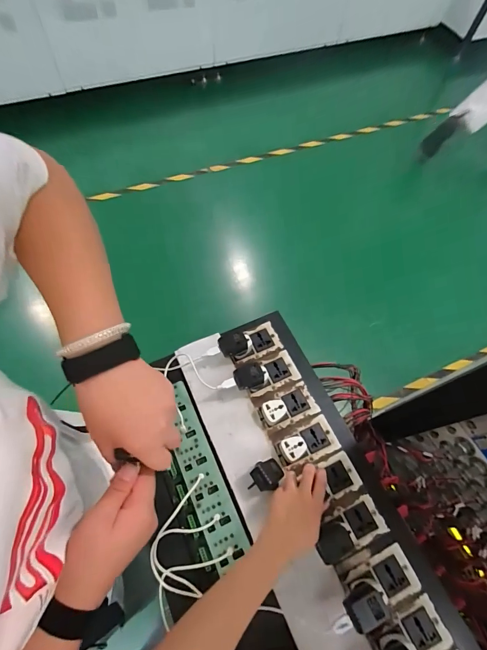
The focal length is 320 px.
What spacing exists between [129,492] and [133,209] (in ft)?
6.38

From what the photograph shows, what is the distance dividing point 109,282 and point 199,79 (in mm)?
2649

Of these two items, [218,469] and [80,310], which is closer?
[80,310]

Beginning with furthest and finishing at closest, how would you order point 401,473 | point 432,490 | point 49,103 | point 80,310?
point 49,103, point 401,473, point 432,490, point 80,310

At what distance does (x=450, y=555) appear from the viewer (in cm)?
55.1

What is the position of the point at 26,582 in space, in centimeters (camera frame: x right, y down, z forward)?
(-15.8, 18.8, 22.0)

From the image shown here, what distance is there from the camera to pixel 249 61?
232.5 centimetres

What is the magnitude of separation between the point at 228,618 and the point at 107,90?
9.163ft

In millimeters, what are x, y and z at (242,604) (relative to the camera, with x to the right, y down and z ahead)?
(-1, 316, 345)

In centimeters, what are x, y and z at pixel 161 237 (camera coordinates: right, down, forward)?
(-56.5, -58.7, 223.5)

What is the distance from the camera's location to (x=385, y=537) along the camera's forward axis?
0.49 metres

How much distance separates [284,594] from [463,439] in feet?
1.19

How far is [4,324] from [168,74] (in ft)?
8.00

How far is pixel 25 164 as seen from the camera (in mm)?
273

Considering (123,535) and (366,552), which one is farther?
(366,552)

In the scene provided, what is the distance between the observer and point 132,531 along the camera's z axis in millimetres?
282

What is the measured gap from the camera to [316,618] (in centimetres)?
42.6

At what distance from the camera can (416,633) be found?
0.44 metres

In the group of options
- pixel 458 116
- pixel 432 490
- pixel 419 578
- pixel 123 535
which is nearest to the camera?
pixel 123 535

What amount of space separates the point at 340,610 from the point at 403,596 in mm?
100

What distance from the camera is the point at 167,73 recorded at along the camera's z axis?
2.26 m

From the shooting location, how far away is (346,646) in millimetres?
419

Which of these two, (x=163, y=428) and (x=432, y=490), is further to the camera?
(x=432, y=490)
